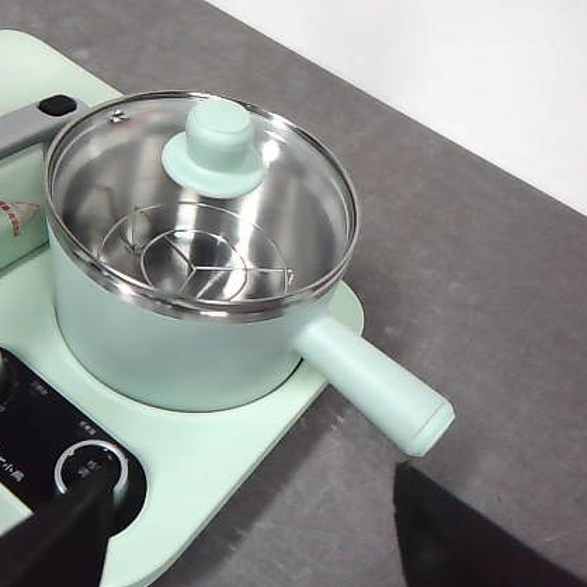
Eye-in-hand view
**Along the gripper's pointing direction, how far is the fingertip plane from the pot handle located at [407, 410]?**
around 15.6 centimeters

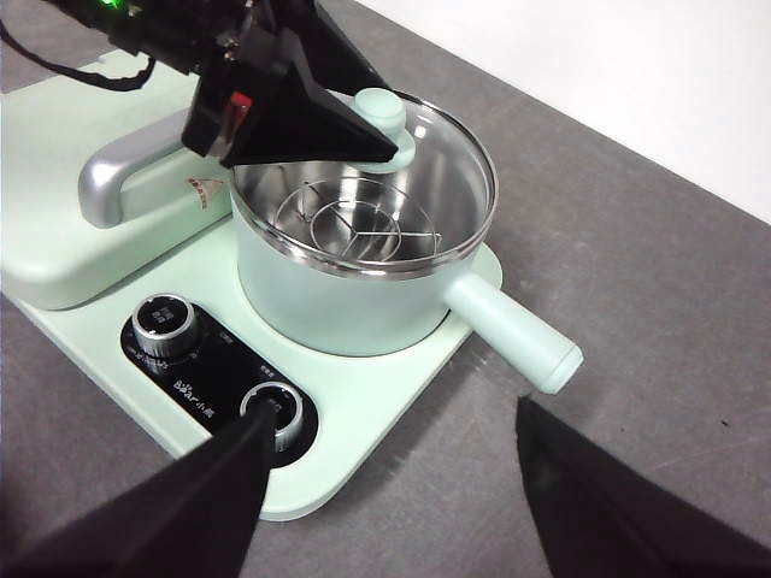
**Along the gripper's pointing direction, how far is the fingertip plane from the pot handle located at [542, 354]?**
around 15.4 centimeters

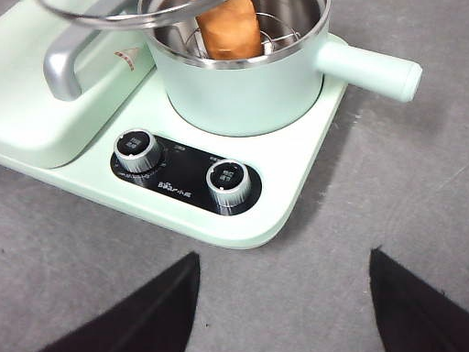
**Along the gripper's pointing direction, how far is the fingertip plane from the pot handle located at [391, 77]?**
around 21.5 centimeters

